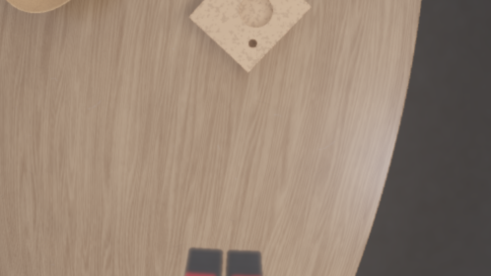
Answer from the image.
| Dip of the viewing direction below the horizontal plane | 76 deg |
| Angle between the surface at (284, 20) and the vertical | 90 deg |
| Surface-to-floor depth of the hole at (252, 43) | 1.1cm |
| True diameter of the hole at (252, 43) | 1.0cm |
